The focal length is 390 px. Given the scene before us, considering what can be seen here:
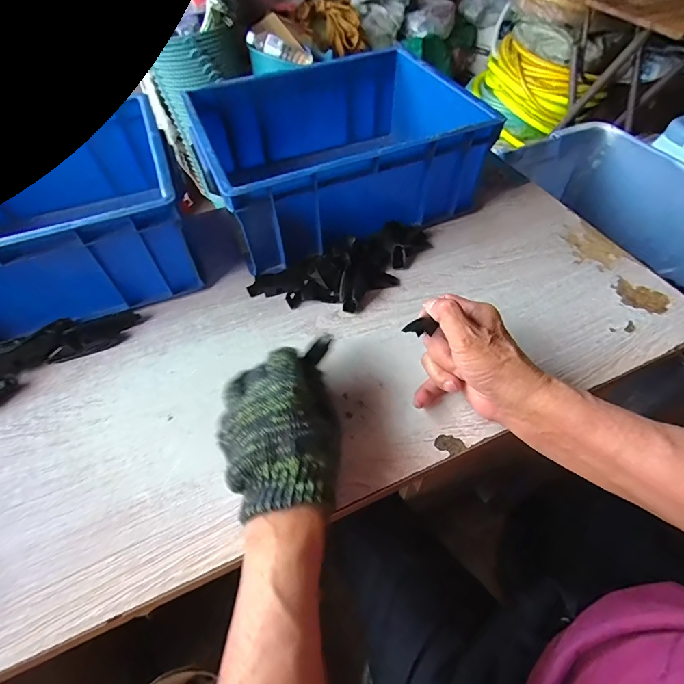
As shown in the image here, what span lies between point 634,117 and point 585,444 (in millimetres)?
2069

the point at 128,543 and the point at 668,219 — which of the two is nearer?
the point at 128,543

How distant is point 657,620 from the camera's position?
280 millimetres

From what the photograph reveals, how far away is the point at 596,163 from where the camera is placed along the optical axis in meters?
0.809

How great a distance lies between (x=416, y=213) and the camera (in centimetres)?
52.6

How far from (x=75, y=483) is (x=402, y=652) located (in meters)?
0.386

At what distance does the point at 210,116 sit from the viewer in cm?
56.0

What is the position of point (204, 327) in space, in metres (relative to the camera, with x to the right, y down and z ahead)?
(-0.158, -0.017, 0.449)

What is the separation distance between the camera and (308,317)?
1.488ft

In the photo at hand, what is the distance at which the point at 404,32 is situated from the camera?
2.065 m

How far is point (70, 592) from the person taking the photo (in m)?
0.301

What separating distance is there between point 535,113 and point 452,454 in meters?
1.861

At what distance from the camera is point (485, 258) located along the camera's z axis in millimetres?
504

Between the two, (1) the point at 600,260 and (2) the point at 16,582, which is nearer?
(2) the point at 16,582

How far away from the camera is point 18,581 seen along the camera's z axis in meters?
0.305

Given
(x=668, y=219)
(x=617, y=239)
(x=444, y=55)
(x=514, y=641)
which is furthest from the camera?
(x=444, y=55)

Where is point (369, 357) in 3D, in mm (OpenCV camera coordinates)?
(29, 16, 419)

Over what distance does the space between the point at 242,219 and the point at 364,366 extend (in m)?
0.203

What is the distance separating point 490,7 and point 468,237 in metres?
2.423

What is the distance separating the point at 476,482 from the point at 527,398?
2.628 ft

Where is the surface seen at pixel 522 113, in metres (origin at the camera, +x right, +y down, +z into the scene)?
(0.785, -0.992, 1.701)

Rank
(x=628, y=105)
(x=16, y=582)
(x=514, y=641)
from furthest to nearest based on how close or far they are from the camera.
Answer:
(x=628, y=105)
(x=514, y=641)
(x=16, y=582)

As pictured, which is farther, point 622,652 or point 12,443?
point 12,443
